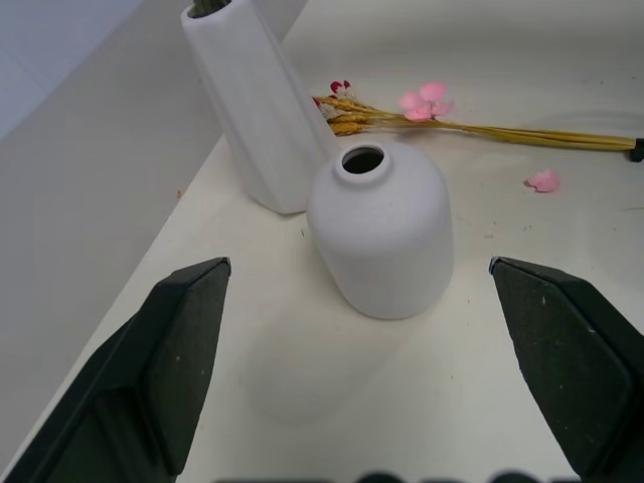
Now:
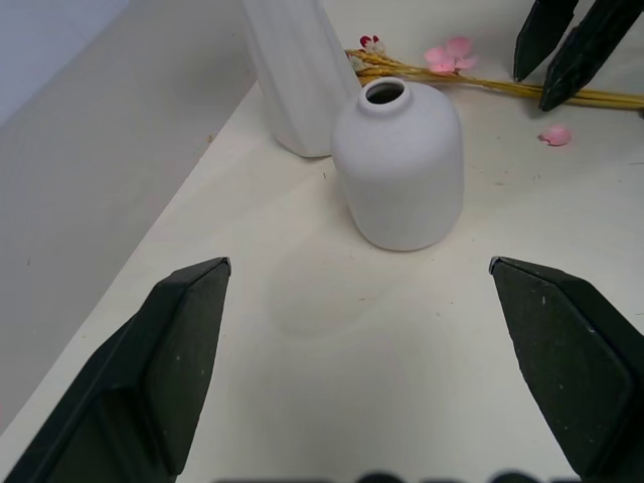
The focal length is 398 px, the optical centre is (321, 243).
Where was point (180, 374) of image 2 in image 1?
on the gripper
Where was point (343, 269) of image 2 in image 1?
[330, 340]
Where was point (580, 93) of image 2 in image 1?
[562, 136]
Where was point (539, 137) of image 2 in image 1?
[526, 183]
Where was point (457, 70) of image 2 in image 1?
[433, 116]
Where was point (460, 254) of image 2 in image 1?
[455, 318]
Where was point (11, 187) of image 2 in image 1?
out of view
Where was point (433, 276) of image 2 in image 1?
[428, 345]
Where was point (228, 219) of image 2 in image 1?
hidden
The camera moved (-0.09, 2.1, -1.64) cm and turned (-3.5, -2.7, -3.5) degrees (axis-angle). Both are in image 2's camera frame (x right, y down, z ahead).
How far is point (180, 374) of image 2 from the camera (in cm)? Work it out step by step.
Same point in image 1: it moves with the camera, so can't triangulate
Depth by eye: about 6.8 cm
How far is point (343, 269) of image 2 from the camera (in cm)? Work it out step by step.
Same point in image 1: (330, 340)
Lens distortion: small
Corrected for the turn = (330, 340) rotated by (3.5, 2.7, 3.5) degrees = (343, 316)
Parallax in y = 316 - 269 = 47 px
Pixels from centre = 316 - 243 = 73 px
Depth = (focal length * move down - pixels from centre * move ahead) / parallax = (398 * 2.1 - 73 * (-1.64)) / 47 = (835.8 - (-119.72)) / 47 = 955.52 / 47 = 20.3 cm
